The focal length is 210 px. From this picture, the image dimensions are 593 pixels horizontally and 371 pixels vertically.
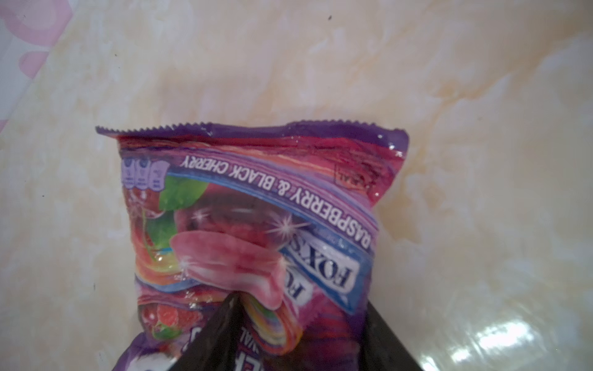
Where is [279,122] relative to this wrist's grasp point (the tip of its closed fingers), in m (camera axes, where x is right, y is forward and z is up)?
(-0.007, 0.010, 0.081)

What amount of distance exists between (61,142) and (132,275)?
0.112m

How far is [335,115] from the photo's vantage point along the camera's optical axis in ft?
0.315

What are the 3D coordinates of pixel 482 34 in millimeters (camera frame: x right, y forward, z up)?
(72, 79, 55)

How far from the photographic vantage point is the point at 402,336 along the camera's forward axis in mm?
89

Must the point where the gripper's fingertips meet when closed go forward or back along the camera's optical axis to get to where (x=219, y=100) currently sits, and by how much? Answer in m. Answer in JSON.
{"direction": "forward", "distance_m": 0.020}

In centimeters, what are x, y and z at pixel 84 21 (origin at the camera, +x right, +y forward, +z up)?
(-14.9, 14.7, 11.0)

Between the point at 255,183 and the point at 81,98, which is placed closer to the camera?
the point at 255,183

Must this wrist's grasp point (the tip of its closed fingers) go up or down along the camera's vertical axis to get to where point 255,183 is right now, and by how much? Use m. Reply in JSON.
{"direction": "up", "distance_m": 0.052}

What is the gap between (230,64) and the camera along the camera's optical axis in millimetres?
112

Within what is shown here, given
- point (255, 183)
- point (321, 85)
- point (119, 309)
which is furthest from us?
point (119, 309)

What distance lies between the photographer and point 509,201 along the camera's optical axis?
78 millimetres

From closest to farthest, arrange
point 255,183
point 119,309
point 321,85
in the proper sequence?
point 255,183 → point 321,85 → point 119,309

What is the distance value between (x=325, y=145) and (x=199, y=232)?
0.058m

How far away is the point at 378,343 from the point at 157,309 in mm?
88

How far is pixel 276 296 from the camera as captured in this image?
73 millimetres

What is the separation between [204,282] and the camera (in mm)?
82

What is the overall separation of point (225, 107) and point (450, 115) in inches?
4.17

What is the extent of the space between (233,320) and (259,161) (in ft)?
0.190

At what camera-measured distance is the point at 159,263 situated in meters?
0.086

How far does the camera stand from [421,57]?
0.281ft

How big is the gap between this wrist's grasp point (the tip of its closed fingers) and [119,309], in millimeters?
129

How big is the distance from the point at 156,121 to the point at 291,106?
0.287 feet

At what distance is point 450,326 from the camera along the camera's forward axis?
8.4cm

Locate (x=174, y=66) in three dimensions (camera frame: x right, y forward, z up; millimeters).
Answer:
(-71, 123, 67)

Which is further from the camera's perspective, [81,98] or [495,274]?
[81,98]

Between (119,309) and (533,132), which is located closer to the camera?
(533,132)
